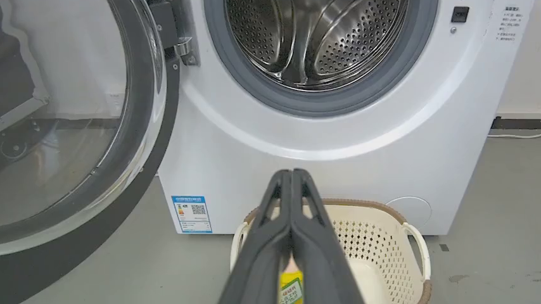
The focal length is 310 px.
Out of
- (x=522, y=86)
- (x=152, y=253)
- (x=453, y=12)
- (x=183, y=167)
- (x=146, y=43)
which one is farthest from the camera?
(x=522, y=86)

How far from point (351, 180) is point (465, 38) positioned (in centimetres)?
30.3

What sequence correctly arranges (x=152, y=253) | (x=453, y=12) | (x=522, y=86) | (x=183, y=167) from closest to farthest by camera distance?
(x=453, y=12) → (x=183, y=167) → (x=152, y=253) → (x=522, y=86)

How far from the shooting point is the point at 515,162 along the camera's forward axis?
0.900 metres

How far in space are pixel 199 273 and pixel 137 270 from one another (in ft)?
0.450

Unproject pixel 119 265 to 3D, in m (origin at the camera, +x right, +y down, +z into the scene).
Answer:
(-0.332, 0.250, 0.694)

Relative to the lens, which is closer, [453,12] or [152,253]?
[453,12]

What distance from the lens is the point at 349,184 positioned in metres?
0.590

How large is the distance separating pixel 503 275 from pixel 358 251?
1.017ft

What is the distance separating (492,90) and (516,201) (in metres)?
0.485

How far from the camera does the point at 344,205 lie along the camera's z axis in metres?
0.589

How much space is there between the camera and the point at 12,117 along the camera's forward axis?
30.6 centimetres

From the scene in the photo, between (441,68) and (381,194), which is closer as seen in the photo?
(441,68)

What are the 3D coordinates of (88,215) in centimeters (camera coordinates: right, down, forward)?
(-17.4, 6.0, 30.5)

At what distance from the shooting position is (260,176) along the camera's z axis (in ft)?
1.967

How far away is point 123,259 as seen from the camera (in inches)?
27.76

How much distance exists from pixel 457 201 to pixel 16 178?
68.8 centimetres

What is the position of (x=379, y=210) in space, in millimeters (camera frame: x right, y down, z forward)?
(205, 113, 571)

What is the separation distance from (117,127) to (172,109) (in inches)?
3.84

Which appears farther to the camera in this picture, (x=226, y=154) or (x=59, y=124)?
(x=226, y=154)

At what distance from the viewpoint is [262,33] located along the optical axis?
2.714 ft

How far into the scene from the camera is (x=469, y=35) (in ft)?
1.448

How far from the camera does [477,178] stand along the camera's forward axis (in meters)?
0.849
